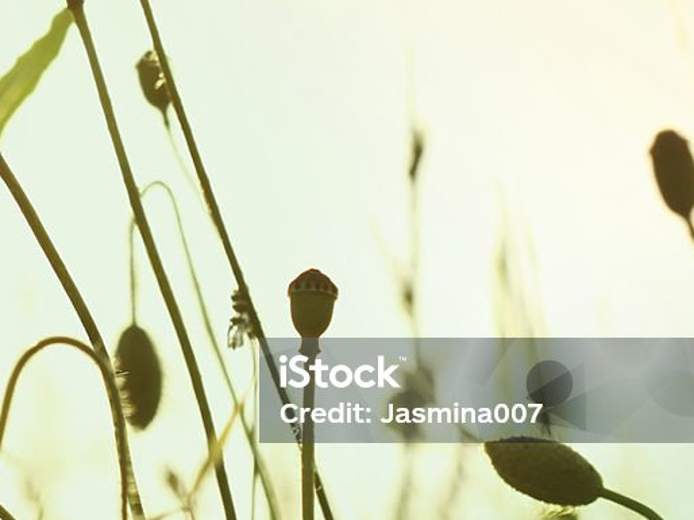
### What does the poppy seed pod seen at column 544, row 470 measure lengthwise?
18 millimetres

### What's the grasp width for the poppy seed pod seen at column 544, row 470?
9 millimetres

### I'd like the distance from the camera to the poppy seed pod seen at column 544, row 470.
288 millimetres

